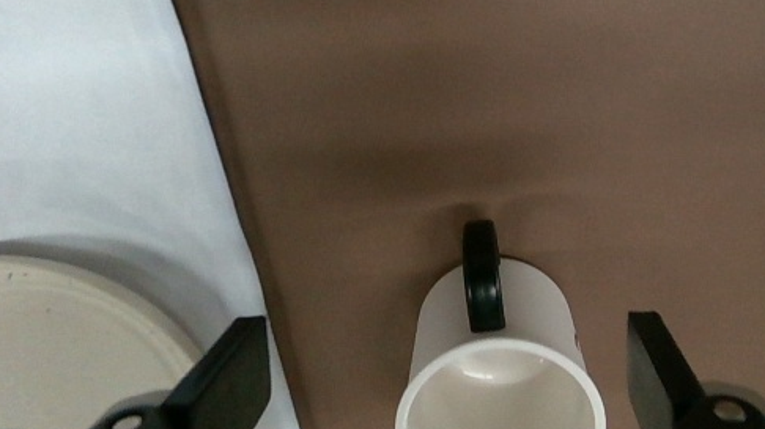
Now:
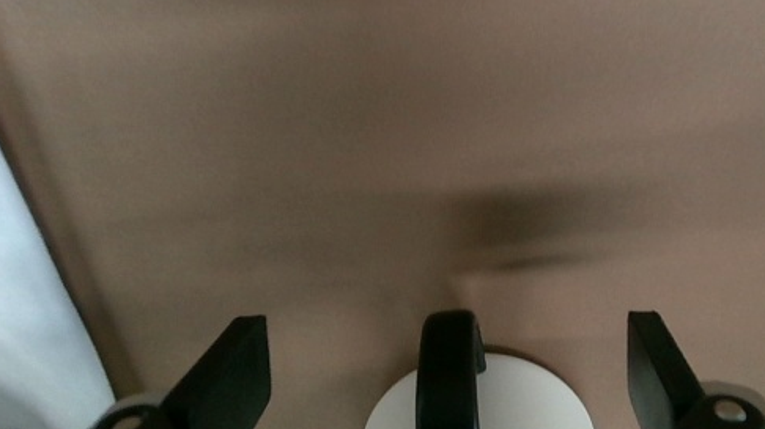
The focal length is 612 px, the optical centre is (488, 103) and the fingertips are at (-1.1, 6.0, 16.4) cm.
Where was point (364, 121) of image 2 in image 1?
[425, 98]
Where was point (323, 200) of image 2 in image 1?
[397, 150]
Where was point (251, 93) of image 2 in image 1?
[352, 78]
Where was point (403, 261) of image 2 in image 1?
[448, 193]
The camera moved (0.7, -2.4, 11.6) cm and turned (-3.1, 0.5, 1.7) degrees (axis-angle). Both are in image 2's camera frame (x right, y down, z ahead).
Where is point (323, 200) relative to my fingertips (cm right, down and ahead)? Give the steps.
Same point in image 1: (397, 150)
Lens distortion: small
Corrected for the turn = (397, 150) rotated by (3.1, -0.5, -1.7) degrees = (393, 120)
Disparity in y = 120 − 200 = -80 px
Pixels from centre = 120 − 103 = 17 px
Depth = (focal length × move down − pixels from centre × move ahead) / disparity = (612 × (-2.4) − 17 × 11.6) / (-80) = (-1468.8 − 197.2) / (-80) = -1666 / (-80) = 20.8 cm
Right of the camera = (x − centre x) × depth / focal length = (323 − 488) × 20.8 / 612 = -5.6 cm
Down from the camera = (y − centre y) × depth / focal length = (200 − 103) × 20.8 / 612 = 3.3 cm
From the fingertips = (right, down, depth) − fingertips = (-5.6, 3.3, 20.8) − (-1.1, 6.0, 16.4) = (-4.5, -2.7, 4.4) cm
Between the fingers? no
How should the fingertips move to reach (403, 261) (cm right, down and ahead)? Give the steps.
Same point in image 1: (448, 193)
Lens distortion: small
Corrected for the turn = (448, 193) rotated by (3.1, -0.5, -1.7) degrees = (445, 161)
Disparity in y = 161 − 261 = -100 px
Pixels from centre = 161 − 103 = 58 px
Depth = (focal length × move down − pixels from centre × move ahead) / disparity = (612 × (-2.4) − 58 × 11.6) / (-100) = (-1468.8 − 672.8) / (-100) = -2141.6 / (-100) = 21.4 cm
Right of the camera = (x − centre x) × depth / focal length = (403 − 488) × 21.4 / 612 = -3.0 cm
Down from the camera = (y − centre y) × depth / focal length = (261 − 103) × 21.4 / 612 = 5.5 cm
From the fingertips = (right, down, depth) − fingertips = (-3.0, 5.5, 21.4) − (-1.1, 6.0, 16.4) = (-1.9, -0.5, 5.0) cm
Between the fingers? no
